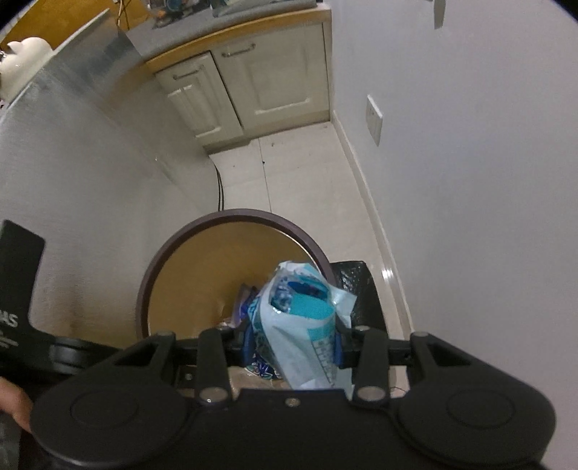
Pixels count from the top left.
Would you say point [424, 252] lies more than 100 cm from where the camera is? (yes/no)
No
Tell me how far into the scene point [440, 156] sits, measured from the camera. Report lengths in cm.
35 cm
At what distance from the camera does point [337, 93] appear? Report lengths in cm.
81 cm
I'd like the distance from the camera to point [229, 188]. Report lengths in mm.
978 mm
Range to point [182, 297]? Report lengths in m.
0.37 m
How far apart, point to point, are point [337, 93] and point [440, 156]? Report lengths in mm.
614 mm
